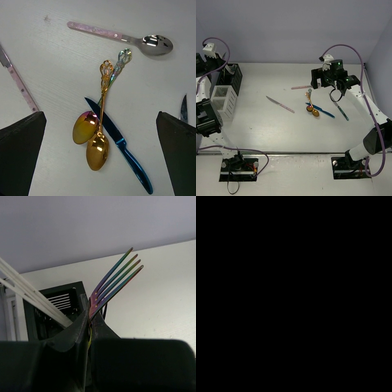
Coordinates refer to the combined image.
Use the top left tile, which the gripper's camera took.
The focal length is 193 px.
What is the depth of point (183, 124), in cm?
11.1
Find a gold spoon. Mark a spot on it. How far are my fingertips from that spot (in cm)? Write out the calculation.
Where the fingertips would meet: at (99, 116), depth ≈ 14.9 cm
Gold spoon: at (98, 148), depth ≈ 35.1 cm
Forward = object depth - fingertip depth = 35.1 - 14.9 = 20.2 cm
Right of the fingertips ≈ -0.3 cm
Down from the fingertips ≈ 8.8 cm
Total distance = sqrt(forward^2 + right^2 + down^2) = sqrt(20.2^2 + (-0.3)^2 + 8.8^2) = 22.0 cm
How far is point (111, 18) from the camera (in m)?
0.39
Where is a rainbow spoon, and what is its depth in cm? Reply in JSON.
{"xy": [84, 126], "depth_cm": 35.6}
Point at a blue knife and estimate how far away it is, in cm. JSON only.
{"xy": [123, 151], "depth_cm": 36.3}
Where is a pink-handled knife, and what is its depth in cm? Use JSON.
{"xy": [13, 73], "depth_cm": 39.9}
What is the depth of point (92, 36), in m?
0.39
